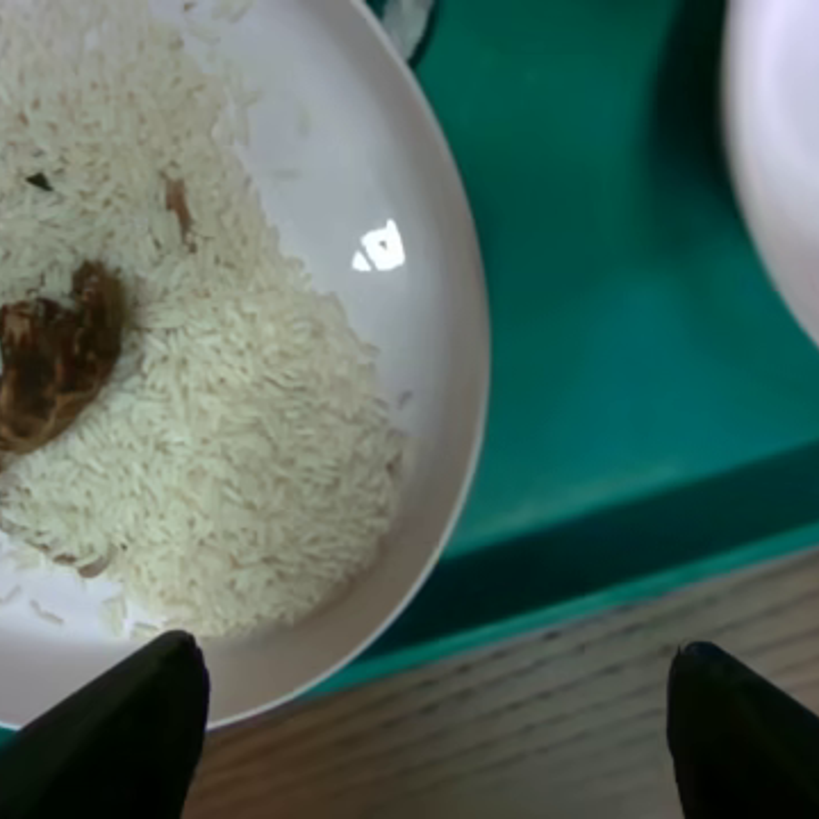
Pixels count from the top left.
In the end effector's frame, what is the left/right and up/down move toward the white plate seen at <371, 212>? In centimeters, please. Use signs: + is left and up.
[1.3, 4.4]
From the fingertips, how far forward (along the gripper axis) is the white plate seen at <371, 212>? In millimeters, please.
77
